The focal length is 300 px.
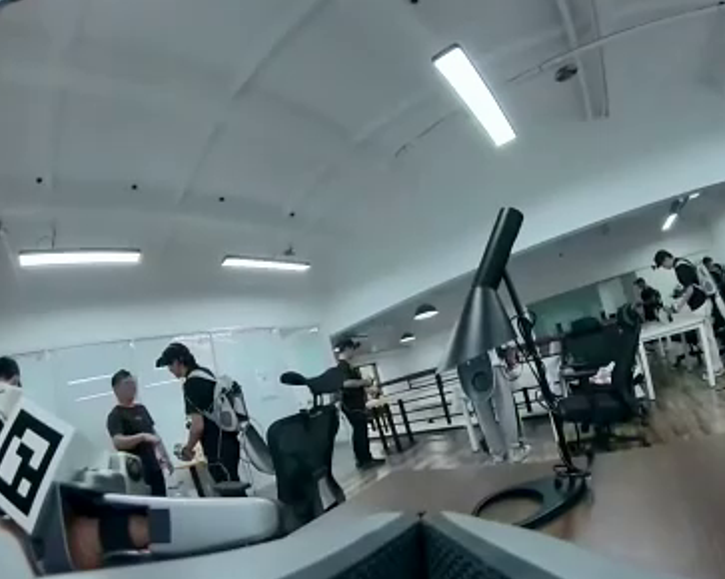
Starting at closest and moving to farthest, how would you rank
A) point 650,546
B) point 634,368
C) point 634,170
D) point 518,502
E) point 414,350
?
point 650,546 < point 518,502 < point 634,368 < point 634,170 < point 414,350

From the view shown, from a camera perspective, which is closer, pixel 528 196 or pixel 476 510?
pixel 476 510

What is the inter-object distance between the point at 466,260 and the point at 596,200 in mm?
1790

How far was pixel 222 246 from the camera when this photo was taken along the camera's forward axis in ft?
15.562

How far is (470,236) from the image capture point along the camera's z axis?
3936 mm

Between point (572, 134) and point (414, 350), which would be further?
point (414, 350)

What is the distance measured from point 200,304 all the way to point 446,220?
374.5 cm

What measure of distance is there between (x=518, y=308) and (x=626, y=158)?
12.550ft

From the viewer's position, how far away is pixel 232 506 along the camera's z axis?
13.8 cm

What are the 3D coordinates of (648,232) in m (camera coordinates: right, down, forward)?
(4.288, -1.190, 3.526)

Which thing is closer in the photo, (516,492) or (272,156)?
(516,492)

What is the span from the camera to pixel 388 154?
3828mm

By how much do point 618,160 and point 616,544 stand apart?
4072 mm

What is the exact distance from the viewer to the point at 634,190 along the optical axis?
2.630 metres

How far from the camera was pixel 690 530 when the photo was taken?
0.469 feet

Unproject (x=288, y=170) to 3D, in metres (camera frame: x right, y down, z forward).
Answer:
(-0.921, -1.466, 3.836)

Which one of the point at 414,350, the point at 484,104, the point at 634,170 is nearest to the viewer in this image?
the point at 484,104

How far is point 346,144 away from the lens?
3.605 metres

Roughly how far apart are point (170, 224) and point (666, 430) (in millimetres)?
5790

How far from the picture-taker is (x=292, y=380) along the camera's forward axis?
4.528 ft

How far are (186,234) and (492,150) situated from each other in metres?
4.213

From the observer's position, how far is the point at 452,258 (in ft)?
13.465

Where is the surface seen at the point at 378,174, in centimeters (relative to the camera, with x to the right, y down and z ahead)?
(18.0, -154.9, 415.5)
